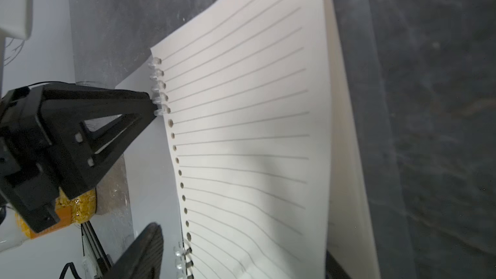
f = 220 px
(1) Relative to the gripper, how far over to the left or right is the top page? A rough figure will do.
Solution: The sideways correction needed to align the end effector with the top page is 0.01 m right.
(2) How far in front of the end effector tip, along its axis, is the top page? A rough figure will do.
Solution: Along where the gripper points, the separation between its tips and the top page is 0.04 m.
